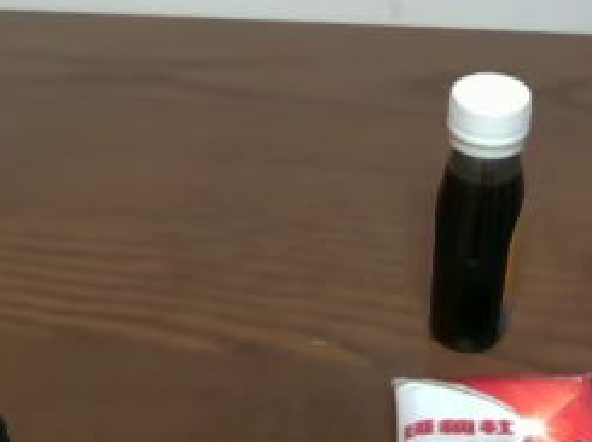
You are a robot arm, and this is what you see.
* **the white cap real width:** 2.9 centimeters
* **the white cap camera depth:** 28.1 centimeters
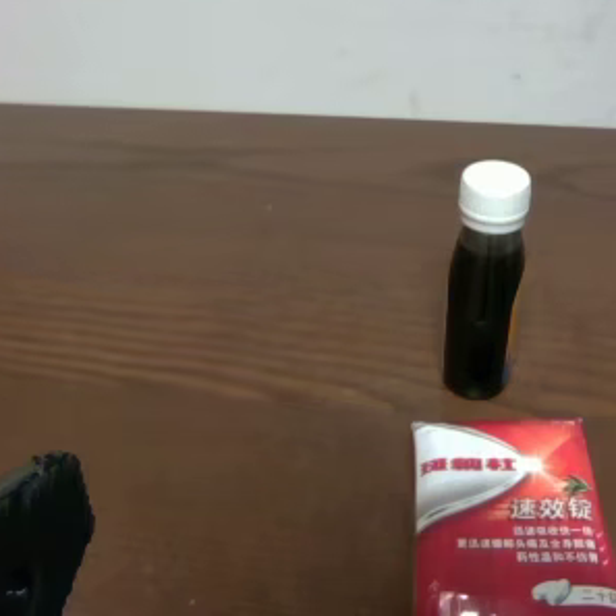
* **the white cap camera depth:** 28.1 centimeters
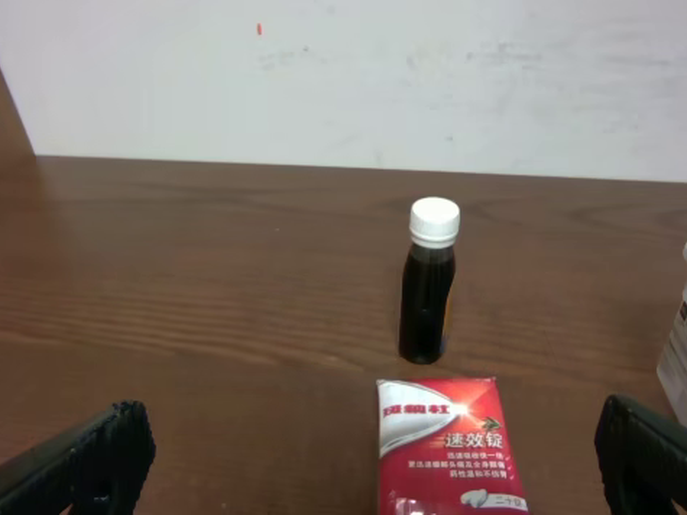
* **the red packet camera depth:** 22.4 centimeters
